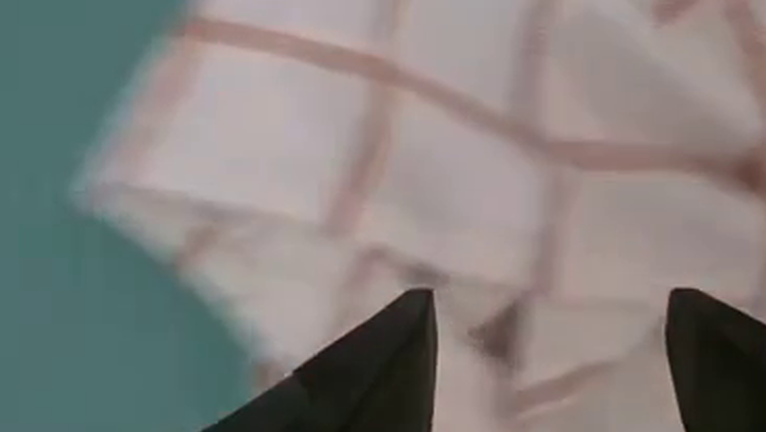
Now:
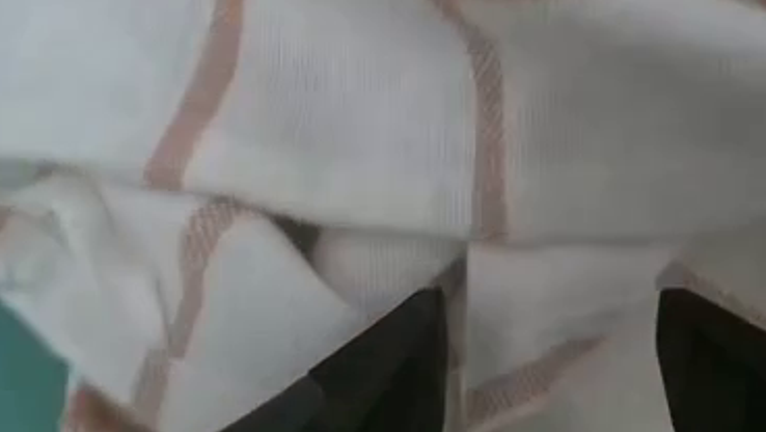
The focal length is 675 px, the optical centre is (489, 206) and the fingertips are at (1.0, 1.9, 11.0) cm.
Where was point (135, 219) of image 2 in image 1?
[308, 261]
